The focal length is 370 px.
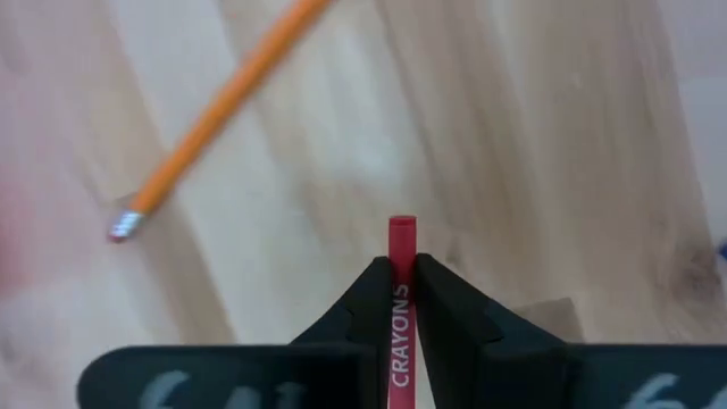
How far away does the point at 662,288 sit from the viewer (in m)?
0.12

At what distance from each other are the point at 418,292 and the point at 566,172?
0.07 metres

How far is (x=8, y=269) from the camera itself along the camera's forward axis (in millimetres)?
173

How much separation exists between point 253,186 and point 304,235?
27mm

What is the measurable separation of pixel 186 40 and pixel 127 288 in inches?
4.26

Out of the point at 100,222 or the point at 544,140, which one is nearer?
the point at 544,140

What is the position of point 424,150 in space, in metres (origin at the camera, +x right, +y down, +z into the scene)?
(0.019, -0.020, 0.125)

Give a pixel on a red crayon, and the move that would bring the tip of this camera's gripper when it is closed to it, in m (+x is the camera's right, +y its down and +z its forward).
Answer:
(400, 298), offset (-0.001, 0.006, -0.007)

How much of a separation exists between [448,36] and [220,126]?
0.09 m

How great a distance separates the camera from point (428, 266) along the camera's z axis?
0.10m

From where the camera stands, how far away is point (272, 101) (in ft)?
0.44

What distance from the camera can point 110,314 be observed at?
0.17 meters

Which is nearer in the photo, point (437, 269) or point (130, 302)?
point (437, 269)

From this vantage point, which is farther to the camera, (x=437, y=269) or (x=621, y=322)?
(x=621, y=322)

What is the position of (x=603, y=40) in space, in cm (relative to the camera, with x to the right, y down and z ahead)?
(7.1, -5.0, 10.9)

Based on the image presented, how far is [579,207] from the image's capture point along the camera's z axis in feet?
0.39

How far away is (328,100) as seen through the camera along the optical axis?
0.424 feet

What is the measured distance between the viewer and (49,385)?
7.11 inches
